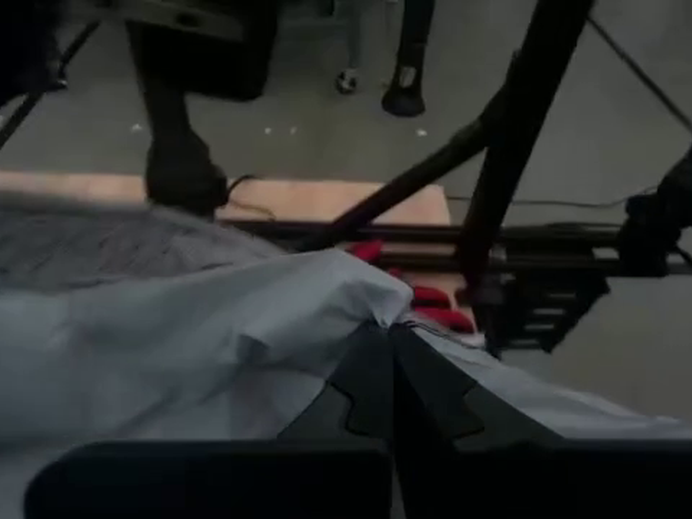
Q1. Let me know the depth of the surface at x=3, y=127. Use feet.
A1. 7.5 ft from the camera.

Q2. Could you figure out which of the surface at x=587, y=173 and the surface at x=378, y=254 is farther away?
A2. The more distant is the surface at x=587, y=173.

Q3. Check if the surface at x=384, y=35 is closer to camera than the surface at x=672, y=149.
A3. no

